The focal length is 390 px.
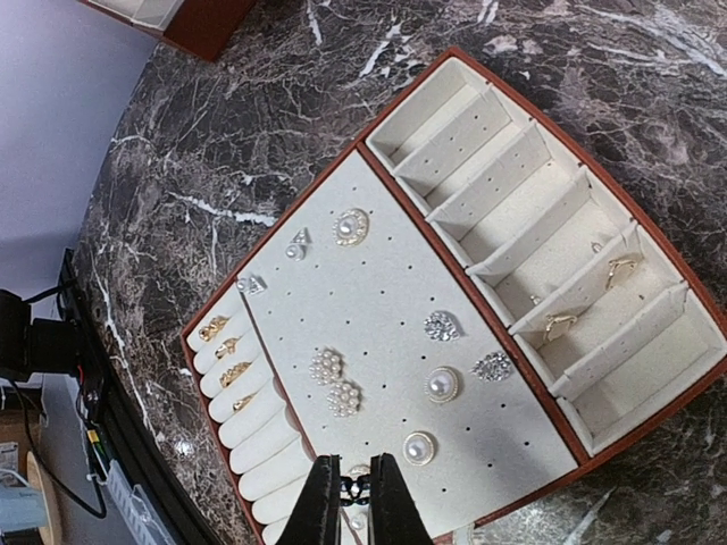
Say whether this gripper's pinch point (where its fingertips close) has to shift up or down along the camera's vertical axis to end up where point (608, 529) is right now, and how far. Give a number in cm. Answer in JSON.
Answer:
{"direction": "down", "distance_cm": 4.1}

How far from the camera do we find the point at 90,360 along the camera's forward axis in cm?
34.4

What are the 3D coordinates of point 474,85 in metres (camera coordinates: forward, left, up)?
(0.141, -0.050, 0.077)

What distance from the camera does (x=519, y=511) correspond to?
0.119 metres

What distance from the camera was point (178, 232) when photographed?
27.9 centimetres

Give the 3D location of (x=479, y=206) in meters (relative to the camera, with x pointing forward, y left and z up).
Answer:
(0.138, -0.047, 0.025)

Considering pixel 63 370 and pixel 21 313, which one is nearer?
pixel 21 313

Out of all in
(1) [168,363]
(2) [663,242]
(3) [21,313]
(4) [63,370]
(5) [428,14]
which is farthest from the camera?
(4) [63,370]

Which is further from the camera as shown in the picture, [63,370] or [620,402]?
[63,370]

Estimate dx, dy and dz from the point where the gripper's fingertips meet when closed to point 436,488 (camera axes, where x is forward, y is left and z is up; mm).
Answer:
(23, -28, -22)

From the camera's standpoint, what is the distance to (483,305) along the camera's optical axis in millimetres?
121

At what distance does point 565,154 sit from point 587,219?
2.5cm

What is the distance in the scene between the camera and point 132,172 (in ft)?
1.211

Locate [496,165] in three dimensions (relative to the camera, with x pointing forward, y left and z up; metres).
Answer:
(0.128, -0.051, 0.038)

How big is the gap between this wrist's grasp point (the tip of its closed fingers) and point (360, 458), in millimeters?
46

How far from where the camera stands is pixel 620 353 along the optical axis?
0.100 metres

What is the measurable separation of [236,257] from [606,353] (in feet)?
0.662

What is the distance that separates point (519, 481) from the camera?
0.336 feet

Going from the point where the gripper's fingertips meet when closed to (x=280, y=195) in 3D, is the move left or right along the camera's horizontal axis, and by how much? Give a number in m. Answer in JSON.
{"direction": "left", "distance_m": 0.042}

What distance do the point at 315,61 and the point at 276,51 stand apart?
0.050m

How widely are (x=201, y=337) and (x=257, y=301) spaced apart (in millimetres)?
46

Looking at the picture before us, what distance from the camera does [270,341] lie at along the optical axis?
0.562 feet

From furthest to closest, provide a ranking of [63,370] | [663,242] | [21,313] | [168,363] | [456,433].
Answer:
[63,370], [21,313], [168,363], [456,433], [663,242]

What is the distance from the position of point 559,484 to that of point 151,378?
289 mm

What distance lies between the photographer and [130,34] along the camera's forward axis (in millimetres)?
414

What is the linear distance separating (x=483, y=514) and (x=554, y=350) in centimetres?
6.0

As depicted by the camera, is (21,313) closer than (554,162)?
No
